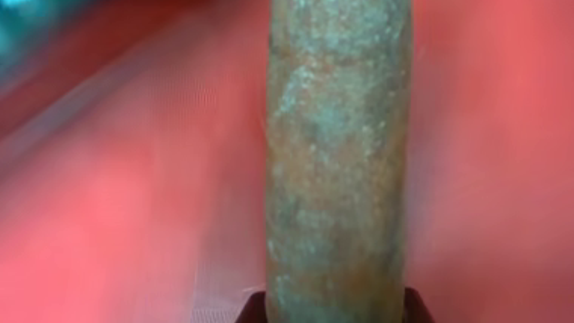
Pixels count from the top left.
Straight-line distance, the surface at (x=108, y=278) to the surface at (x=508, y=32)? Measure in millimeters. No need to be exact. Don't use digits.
One hundred nine millimetres.
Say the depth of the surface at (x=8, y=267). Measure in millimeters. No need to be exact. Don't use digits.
One hundred nineteen millimetres.
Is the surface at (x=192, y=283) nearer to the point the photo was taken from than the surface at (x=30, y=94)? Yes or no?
No.
